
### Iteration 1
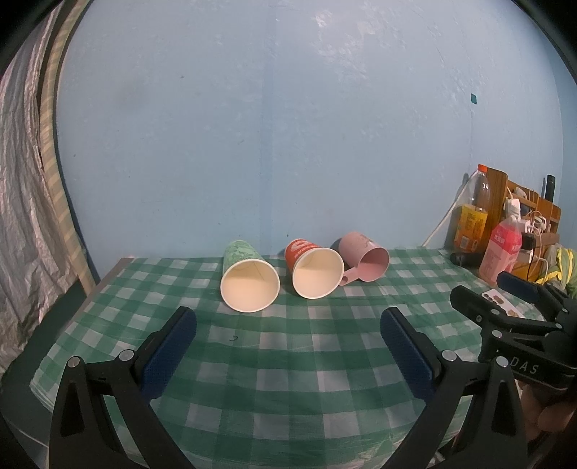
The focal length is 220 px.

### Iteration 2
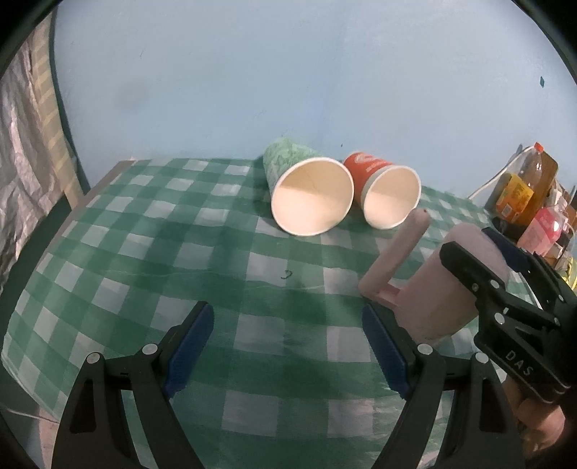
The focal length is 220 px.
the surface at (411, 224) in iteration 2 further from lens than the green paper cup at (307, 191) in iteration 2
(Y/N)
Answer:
N
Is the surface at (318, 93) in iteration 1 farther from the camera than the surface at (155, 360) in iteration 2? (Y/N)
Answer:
Y
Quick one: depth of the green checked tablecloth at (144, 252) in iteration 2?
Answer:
18.5 cm
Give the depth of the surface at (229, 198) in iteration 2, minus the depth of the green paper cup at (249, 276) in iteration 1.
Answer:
-10.9 cm
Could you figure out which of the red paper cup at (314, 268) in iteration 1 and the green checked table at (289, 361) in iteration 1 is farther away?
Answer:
The red paper cup
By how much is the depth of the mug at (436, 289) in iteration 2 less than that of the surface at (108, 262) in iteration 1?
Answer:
30.9 cm
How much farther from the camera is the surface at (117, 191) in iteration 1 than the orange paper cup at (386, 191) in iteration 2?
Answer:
9.6 cm
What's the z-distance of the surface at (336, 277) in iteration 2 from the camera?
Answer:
20.2 cm
